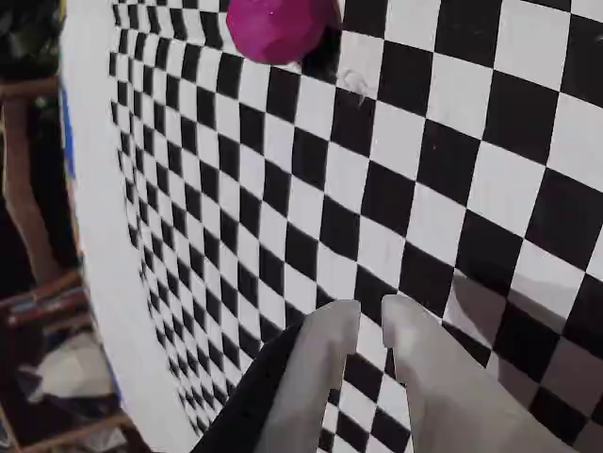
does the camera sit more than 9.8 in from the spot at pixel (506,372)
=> Nope.
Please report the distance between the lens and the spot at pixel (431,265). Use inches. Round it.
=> About 6 in.
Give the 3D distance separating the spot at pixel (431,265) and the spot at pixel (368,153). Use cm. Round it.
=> About 4 cm.
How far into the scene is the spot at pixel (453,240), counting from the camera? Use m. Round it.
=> About 0.15 m.
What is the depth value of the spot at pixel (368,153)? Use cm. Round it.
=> About 17 cm.
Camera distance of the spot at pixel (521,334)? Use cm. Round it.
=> About 14 cm.
